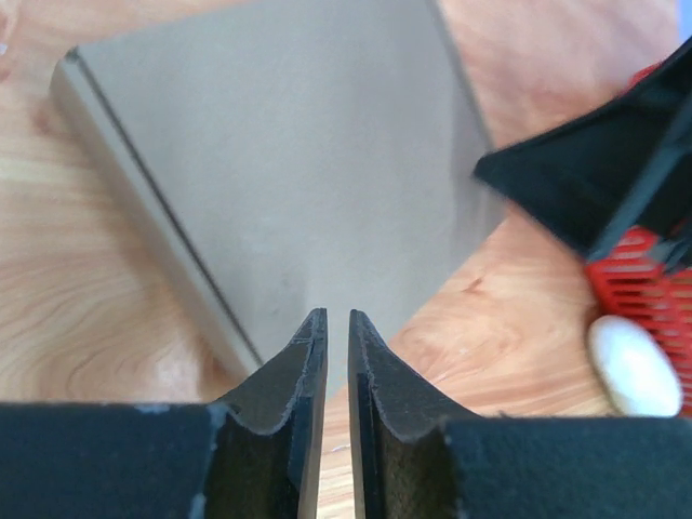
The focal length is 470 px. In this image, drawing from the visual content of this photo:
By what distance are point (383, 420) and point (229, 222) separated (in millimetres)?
121

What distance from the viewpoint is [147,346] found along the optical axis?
0.599ft

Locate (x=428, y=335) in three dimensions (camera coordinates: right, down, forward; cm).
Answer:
(5.1, 4.7, 28.8)

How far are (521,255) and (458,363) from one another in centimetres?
11.2

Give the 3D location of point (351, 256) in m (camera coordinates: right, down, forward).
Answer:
(0.003, -0.001, 0.210)

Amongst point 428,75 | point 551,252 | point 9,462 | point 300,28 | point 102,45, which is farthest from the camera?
point 551,252

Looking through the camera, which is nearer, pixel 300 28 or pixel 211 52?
pixel 211 52

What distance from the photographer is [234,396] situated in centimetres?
8.2

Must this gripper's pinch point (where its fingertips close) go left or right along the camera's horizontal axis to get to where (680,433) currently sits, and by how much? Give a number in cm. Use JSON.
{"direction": "right", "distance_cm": 2.7}

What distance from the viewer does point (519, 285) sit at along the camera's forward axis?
35.8 cm

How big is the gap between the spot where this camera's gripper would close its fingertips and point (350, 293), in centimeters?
6.0

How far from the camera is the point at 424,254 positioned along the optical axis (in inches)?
9.58

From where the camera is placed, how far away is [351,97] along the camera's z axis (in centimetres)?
21.6

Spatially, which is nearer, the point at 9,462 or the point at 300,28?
the point at 9,462

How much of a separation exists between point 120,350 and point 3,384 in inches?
1.47

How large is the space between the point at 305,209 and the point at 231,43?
0.225 feet

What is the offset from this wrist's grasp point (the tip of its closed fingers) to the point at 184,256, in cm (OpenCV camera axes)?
(-5.3, -2.0, 1.2)

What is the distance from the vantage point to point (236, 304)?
0.173 m

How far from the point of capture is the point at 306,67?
0.200 metres

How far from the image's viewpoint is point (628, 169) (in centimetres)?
18.4

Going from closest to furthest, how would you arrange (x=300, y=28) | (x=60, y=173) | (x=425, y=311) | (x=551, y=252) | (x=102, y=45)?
(x=102, y=45) → (x=60, y=173) → (x=300, y=28) → (x=425, y=311) → (x=551, y=252)

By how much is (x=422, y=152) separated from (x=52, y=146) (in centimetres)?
16.7

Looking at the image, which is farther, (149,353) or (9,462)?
(149,353)

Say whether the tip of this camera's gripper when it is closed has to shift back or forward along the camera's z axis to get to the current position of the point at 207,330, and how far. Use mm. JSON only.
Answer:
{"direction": "forward", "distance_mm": 35}

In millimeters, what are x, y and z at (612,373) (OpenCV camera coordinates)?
(232, 99, 406)

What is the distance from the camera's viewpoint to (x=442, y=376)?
0.967ft
